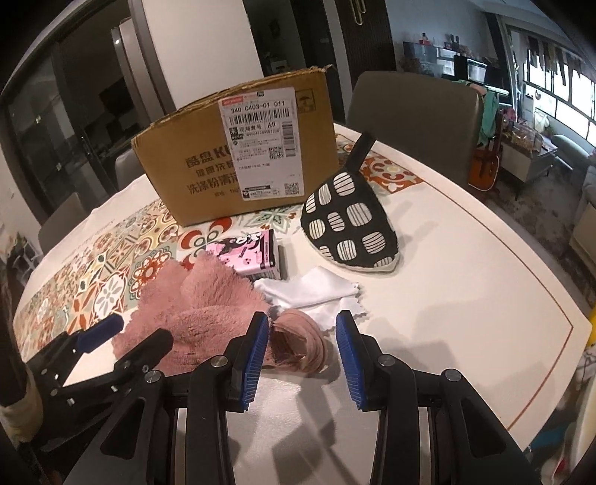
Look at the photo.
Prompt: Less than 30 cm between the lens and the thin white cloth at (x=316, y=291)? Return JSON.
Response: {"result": true}

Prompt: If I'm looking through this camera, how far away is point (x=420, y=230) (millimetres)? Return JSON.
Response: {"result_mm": 209}

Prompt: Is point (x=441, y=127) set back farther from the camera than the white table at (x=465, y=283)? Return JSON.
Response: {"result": true}

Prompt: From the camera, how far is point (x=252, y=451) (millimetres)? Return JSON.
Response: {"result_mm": 110}

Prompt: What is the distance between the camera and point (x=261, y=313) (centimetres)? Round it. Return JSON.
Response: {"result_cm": 12}

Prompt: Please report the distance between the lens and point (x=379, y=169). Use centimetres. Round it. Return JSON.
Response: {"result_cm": 30}

